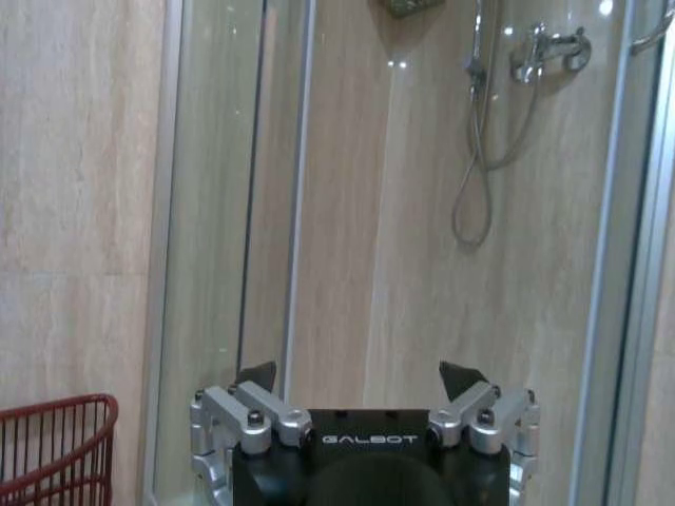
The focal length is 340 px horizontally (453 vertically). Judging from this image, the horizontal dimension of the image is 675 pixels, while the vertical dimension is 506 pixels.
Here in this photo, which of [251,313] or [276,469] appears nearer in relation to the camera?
[276,469]

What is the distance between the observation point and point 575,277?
3.111ft

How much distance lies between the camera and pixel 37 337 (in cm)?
69.7

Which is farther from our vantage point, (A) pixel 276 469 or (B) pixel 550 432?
(B) pixel 550 432

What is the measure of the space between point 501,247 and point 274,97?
0.832 m

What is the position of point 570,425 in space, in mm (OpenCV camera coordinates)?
(635, 344, 943)

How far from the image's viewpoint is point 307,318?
1197mm

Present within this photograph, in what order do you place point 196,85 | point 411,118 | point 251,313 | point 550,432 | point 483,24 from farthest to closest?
1. point 411,118
2. point 483,24
3. point 550,432
4. point 196,85
5. point 251,313

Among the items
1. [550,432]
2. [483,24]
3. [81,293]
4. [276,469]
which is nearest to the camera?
[276,469]

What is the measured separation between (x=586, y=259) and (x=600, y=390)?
446 mm

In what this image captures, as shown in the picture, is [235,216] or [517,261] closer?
[235,216]

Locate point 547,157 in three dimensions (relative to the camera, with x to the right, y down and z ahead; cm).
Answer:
(61.3, -22.7, 101.0)

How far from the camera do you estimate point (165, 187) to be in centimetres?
80.5

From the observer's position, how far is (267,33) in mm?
559

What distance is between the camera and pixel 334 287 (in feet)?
4.202

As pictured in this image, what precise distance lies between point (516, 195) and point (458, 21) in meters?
0.524

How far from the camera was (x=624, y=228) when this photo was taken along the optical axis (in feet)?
1.864

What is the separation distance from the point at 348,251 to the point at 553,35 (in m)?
0.822

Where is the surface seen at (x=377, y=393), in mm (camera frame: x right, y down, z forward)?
(146, 404, 1378)

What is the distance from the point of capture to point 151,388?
0.815 meters

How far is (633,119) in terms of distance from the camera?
559 mm

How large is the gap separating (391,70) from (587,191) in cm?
78.7

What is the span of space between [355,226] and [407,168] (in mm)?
261
